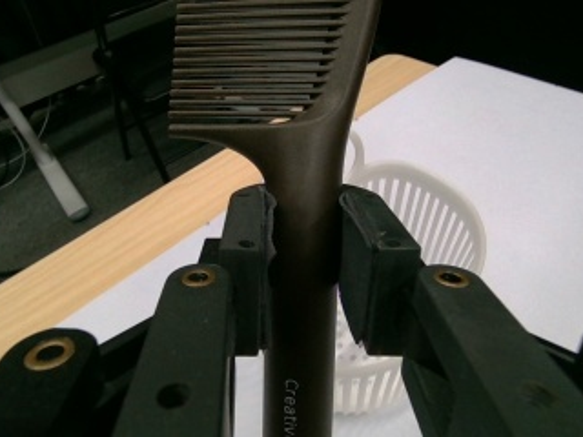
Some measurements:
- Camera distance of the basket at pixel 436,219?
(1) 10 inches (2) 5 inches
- (1) 10 inches
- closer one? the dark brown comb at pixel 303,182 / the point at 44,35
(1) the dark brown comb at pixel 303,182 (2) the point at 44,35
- (1) the dark brown comb at pixel 303,182
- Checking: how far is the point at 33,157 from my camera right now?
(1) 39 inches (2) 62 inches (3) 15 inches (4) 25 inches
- (2) 62 inches
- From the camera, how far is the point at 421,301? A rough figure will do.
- 3 inches
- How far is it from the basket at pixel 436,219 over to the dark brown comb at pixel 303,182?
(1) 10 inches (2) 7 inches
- (2) 7 inches
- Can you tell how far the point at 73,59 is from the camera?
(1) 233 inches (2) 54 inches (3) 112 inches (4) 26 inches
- (2) 54 inches
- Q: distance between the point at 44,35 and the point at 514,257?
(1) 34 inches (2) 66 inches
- (2) 66 inches
